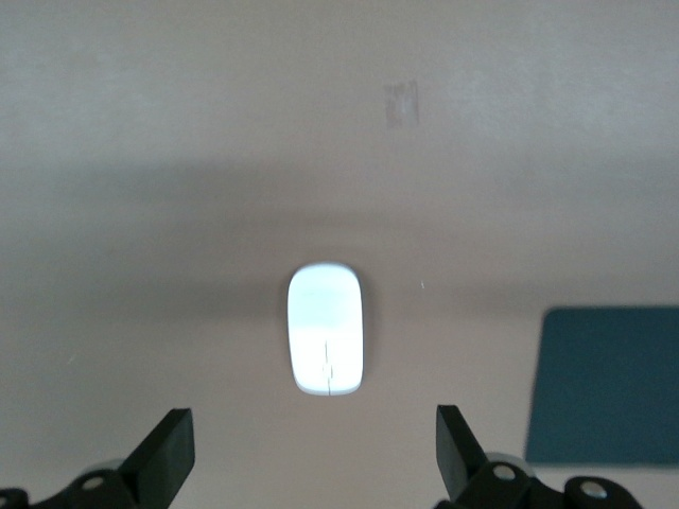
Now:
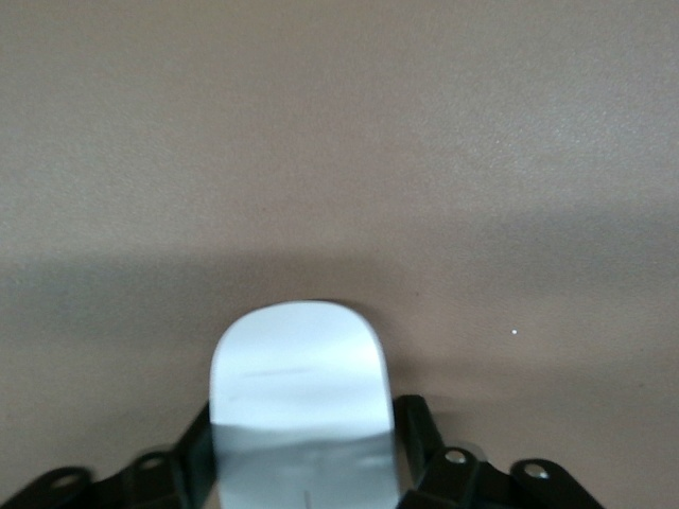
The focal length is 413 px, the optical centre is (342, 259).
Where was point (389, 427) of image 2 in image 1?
[361, 316]
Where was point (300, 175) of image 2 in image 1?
[331, 207]
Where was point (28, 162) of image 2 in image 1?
[208, 190]
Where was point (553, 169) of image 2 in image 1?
[444, 213]
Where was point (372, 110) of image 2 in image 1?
[366, 181]
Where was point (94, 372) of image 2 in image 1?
[233, 284]
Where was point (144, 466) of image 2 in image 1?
on the gripper
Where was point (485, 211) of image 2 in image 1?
[412, 229]
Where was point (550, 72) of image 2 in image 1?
[447, 170]
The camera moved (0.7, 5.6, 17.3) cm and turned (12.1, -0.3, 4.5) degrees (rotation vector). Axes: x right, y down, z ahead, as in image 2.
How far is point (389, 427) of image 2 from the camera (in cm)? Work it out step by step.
In image 1: (361, 316)
Lens distortion: small
With the camera's turn undone = (361, 316) rotated by (-12.1, 0.3, -4.5) degrees = (372, 407)
Parallax in y = 407 - 427 = -20 px
Pixels from centre = 407 - 259 = 148 px
Depth = (focal length * move down - pixels from centre * move ahead) / parallax = (413 * 5.6 - 148 * 17.3) / (-20) = (2312.8 - 2560.4) / (-20) = -247.6 / (-20) = 12.4 cm
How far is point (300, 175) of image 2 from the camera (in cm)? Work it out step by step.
In image 1: (331, 207)
Lens distortion: small
With the camera's turn undone = (331, 207) rotated by (-12.1, 0.3, -4.5) degrees = (333, 295)
Parallax in y = 295 - 175 = 120 px
Pixels from centre = 295 - 259 = 36 px
Depth = (focal length * move down - pixels from centre * move ahead) / parallax = (413 * 5.6 - 36 * 17.3) / 120 = (2312.8 - 622.8) / 120 = 1690 / 120 = 14.1 cm
